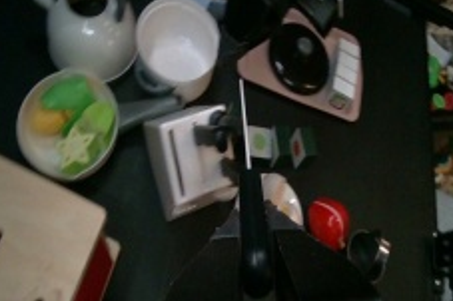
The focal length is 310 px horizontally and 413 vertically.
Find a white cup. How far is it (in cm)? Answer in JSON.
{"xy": [174, 42], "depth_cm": 47.6}
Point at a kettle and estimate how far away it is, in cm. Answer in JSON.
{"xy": [86, 18], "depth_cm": 39.5}
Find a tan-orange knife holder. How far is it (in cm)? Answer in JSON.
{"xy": [42, 268], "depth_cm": 25.7}
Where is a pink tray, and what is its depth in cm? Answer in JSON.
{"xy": [354, 108], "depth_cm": 51.5}
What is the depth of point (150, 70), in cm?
40.5
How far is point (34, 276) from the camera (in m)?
0.254
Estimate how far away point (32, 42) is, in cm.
43.0
